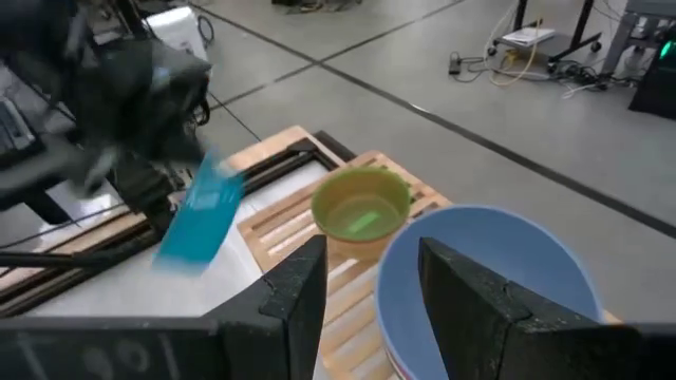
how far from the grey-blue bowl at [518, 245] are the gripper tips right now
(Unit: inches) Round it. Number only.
8

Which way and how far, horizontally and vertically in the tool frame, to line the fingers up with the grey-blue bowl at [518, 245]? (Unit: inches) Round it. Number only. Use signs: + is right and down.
(5, 3)

